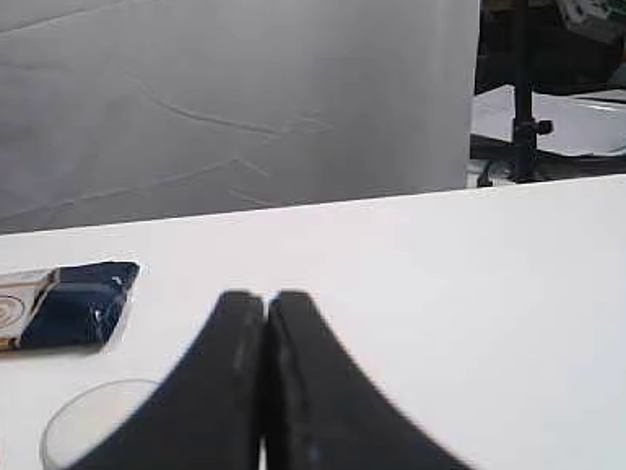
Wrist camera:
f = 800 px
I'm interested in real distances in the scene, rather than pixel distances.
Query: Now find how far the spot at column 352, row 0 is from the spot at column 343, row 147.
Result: approx. 20.4 centimetres
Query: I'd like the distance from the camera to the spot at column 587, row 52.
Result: approx. 339.0 centimetres
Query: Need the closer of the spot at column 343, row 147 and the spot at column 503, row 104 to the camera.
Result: the spot at column 343, row 147
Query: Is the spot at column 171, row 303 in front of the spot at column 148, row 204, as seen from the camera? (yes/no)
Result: yes
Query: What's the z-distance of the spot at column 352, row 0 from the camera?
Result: approx. 99.3 centimetres
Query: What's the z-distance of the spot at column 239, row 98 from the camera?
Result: approx. 108.0 centimetres
